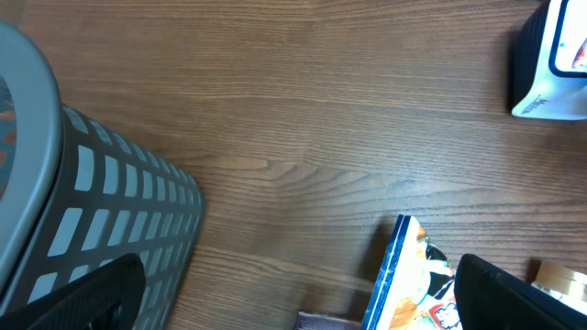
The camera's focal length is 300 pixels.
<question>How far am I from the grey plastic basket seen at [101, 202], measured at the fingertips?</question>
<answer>My estimate: 15.0 centimetres.</answer>
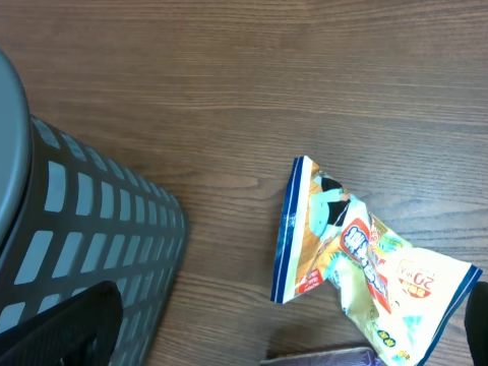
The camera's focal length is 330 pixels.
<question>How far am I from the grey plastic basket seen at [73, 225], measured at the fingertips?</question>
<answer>My estimate: 15.0 centimetres.</answer>
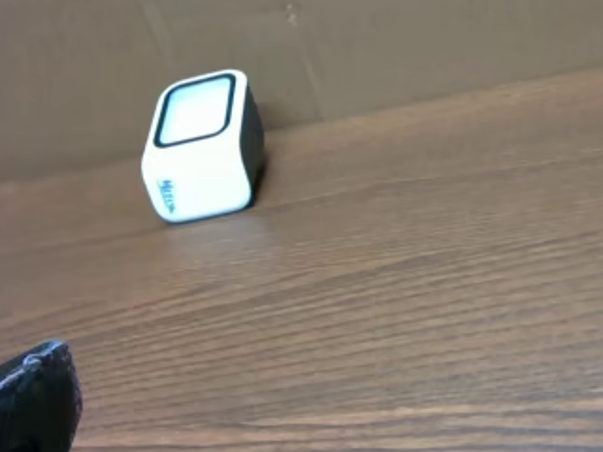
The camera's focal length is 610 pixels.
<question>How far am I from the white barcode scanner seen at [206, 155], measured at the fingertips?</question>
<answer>My estimate: 43.1 centimetres.</answer>
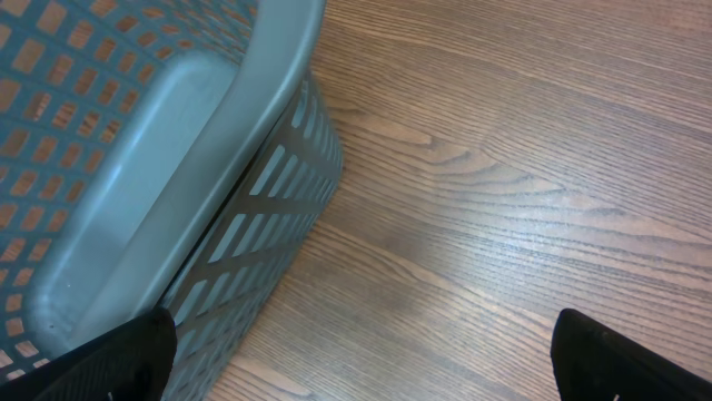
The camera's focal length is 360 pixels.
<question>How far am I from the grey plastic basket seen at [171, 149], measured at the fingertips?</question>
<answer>My estimate: 37.2 centimetres.</answer>
